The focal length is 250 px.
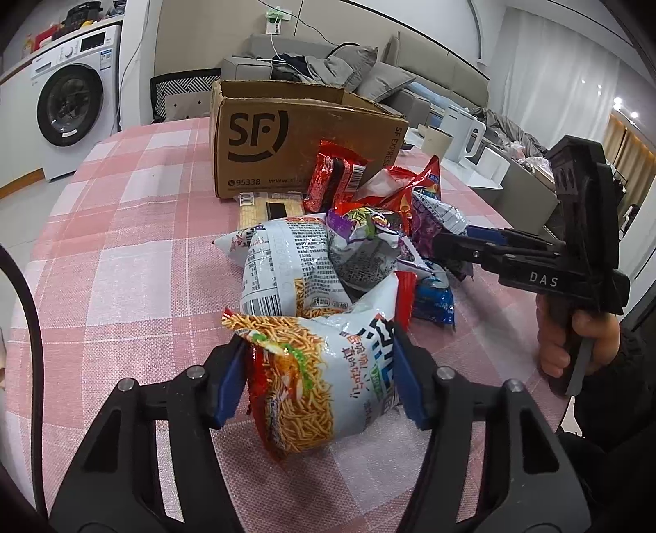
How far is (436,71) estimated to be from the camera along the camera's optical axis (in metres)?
2.28

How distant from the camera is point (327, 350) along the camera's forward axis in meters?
0.09

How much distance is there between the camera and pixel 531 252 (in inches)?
6.80

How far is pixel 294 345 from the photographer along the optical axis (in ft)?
0.30

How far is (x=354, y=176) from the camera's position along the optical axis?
0.30 m

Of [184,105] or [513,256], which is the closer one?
[513,256]

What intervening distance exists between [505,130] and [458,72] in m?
1.21

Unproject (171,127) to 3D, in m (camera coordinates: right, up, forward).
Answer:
(-0.351, 0.304, 0.455)

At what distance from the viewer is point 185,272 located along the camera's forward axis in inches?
8.29

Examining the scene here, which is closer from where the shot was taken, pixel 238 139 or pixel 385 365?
pixel 385 365

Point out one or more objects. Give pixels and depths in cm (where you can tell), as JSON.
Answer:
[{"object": "grey sofa", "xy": [268, 50], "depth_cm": 152.6}, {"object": "pink checked tablecloth", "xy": [123, 230], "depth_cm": 22.6}, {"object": "open SF cardboard box", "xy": [287, 144], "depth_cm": 26.7}, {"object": "washing machine", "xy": [70, 107]}]

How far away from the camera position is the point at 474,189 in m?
0.96

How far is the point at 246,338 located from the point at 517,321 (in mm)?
306

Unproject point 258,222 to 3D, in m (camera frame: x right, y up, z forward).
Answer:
(-0.065, 0.037, 0.253)

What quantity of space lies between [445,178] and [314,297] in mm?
491

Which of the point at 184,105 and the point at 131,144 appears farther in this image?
the point at 184,105

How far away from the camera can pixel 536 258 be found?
0.544 ft

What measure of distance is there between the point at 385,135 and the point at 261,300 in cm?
26.7
